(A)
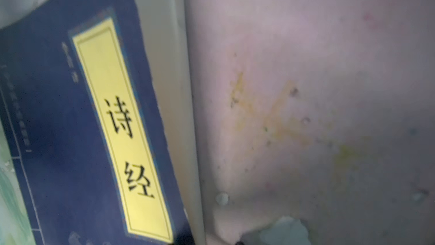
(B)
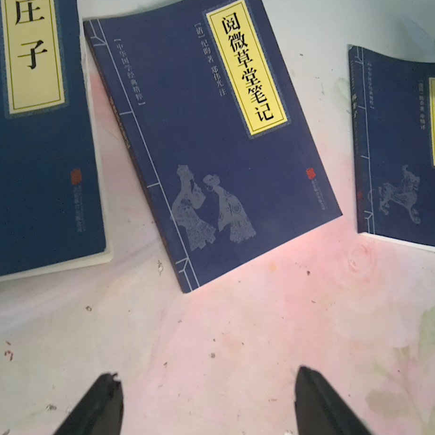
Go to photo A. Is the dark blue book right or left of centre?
Left.
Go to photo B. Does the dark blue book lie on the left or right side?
Right.
